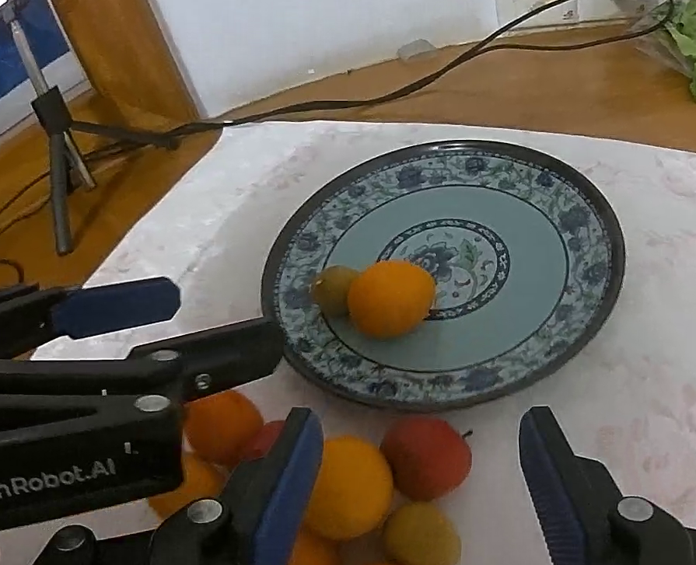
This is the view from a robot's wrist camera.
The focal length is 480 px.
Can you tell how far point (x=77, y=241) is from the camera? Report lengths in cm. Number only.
40.3
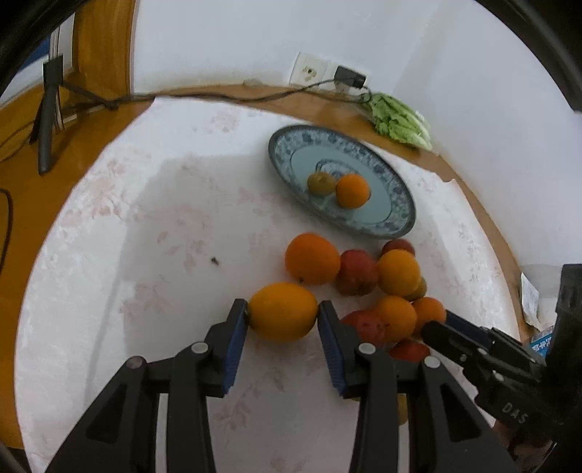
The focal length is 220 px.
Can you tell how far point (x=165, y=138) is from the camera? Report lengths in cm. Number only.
19.3
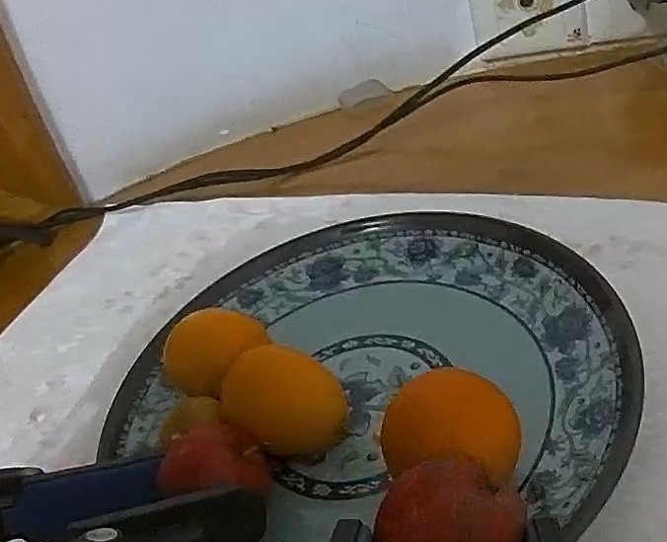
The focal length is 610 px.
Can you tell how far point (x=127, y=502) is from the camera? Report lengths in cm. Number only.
15.5
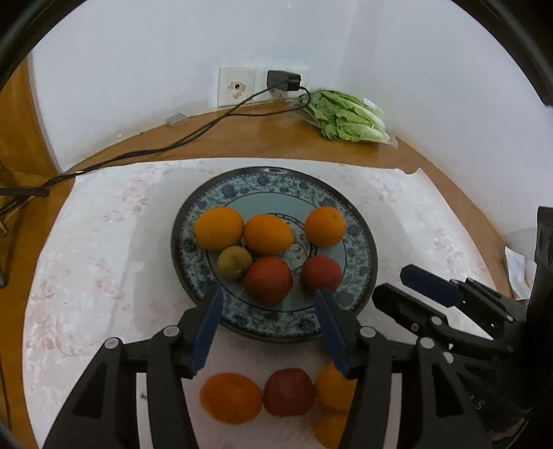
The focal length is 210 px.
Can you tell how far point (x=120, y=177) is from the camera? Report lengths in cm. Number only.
21.0
